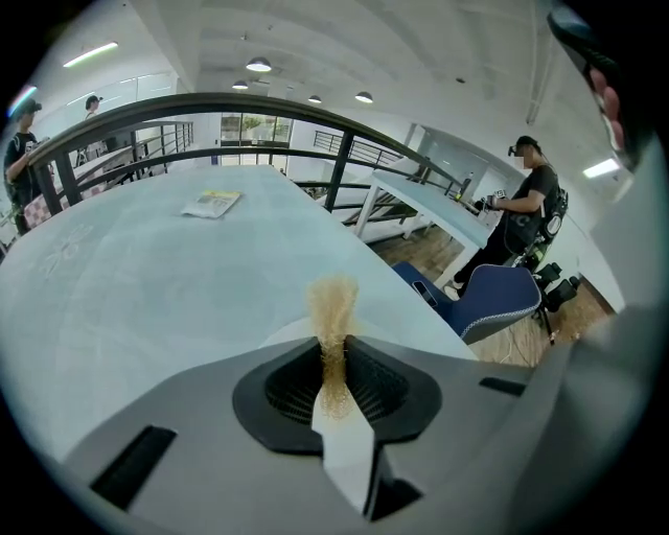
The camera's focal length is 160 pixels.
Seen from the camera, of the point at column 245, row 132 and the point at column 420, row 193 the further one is the point at column 245, row 132.
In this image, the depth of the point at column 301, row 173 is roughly 205.1 inches.
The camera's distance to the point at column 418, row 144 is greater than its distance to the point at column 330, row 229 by 149.7 inches.
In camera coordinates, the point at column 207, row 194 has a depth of 10.1 inches.
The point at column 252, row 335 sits 4.6 inches from the camera.
